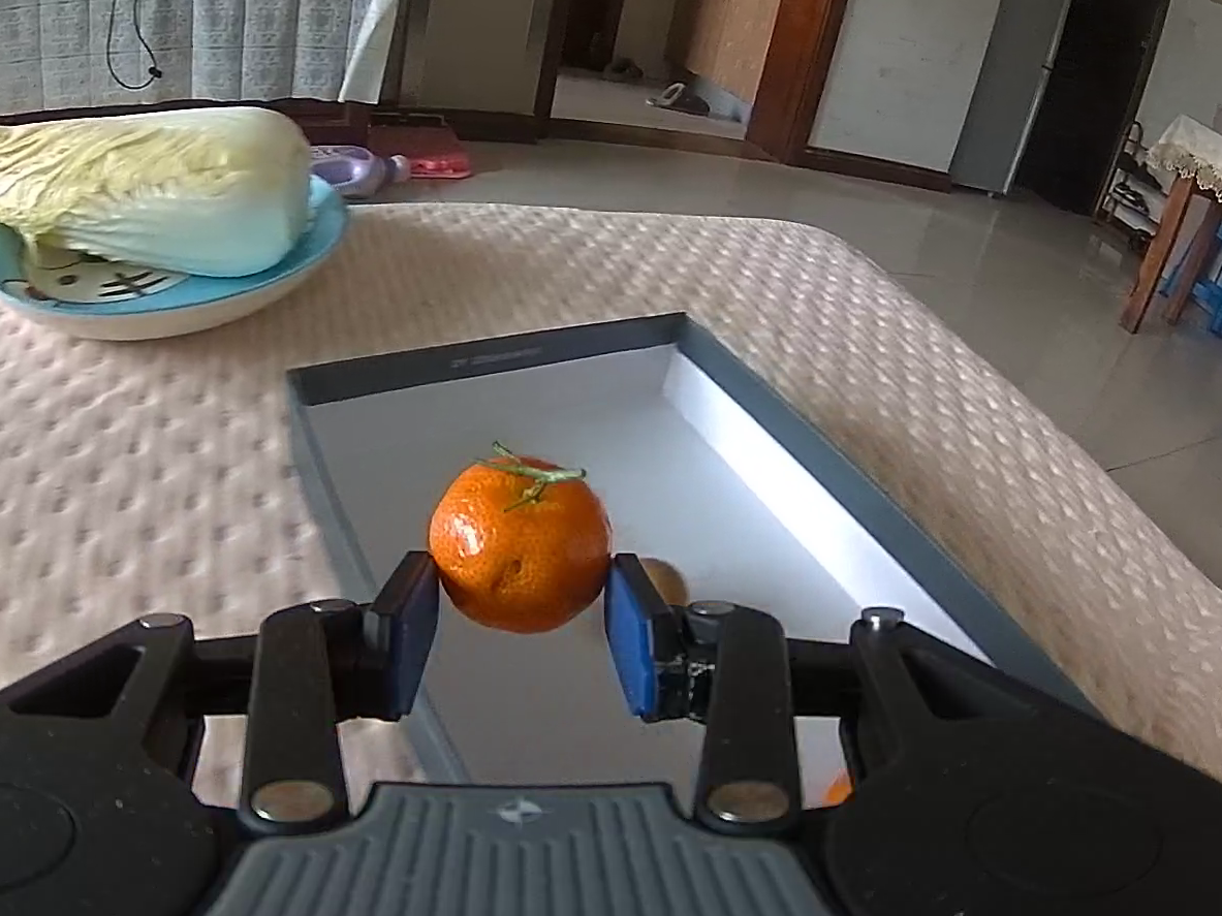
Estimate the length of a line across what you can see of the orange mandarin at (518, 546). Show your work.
True span ≈ 3.4 cm
Edges: (493, 629), (545, 460)
Span in pixels = sqrt((545 - 493)^2 + (629 - 460)^2) = 177 px
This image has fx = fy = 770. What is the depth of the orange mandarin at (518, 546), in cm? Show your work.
Distance from the camera = focal length * true span / span in pixels = 770 * 3.4 / 177 = 14.8 cm
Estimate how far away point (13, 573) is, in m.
0.207
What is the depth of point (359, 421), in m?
0.271
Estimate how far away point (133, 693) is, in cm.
7.3
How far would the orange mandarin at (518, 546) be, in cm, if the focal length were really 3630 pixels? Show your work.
Distance from the camera = focal length * true span / span in pixels = 3630 * 3.4 / 177 = 69.7 cm
